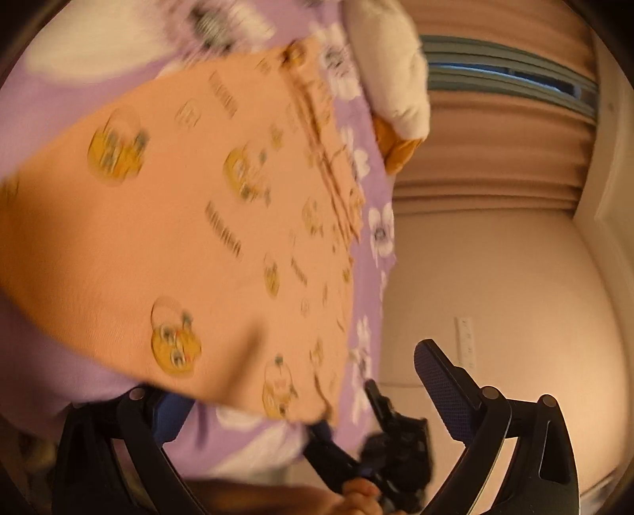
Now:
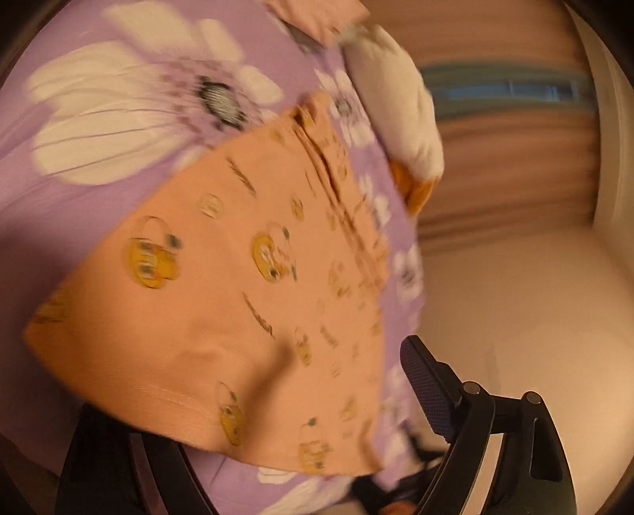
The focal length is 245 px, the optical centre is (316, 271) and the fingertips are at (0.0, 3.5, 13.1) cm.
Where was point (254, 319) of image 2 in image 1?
[220, 233]
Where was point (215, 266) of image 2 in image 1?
[185, 171]
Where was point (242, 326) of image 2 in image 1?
[205, 238]
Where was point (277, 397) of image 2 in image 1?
[240, 326]
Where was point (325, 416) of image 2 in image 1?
[292, 356]
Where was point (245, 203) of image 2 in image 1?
[224, 118]
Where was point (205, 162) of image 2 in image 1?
[188, 73]
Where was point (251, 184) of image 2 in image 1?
[232, 103]
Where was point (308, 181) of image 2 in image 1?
[291, 115]
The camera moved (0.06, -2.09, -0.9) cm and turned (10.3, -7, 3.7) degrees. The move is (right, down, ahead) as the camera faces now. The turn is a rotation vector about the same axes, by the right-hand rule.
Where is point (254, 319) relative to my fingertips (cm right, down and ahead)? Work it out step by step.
Match in image 1: (220, 233)
Lens distortion: too large to triangulate
Estimated depth ≈ 13.0 cm
Right of the camera = (x − centre x) × depth / focal length = (254 − 316) × 13.0 / 245 = -3.3 cm
Down from the camera = (y − centre y) × depth / focal length = (319 − 271) × 13.0 / 245 = 2.5 cm
From the fingertips = (right, down, depth) − fingertips = (-3.3, 2.5, 13.0) − (0.0, 3.5, 13.1) = (-3.3, -1.0, -0.1) cm
Would closing now pinch that exact spot? maybe
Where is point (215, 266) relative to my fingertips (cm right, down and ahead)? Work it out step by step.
Match in image 1: (185, 171)
Lens distortion: too large to triangulate
Estimated depth ≈ 11.2 cm
Right of the camera ≈ -4.9 cm
Down from the camera ≈ -0.3 cm
From the fingertips = (right, down, depth) − fingertips = (-4.9, -0.3, 11.2) − (0.0, 3.5, 13.1) = (-4.9, -3.8, -1.9) cm
Would closing now pinch that exact spot? no
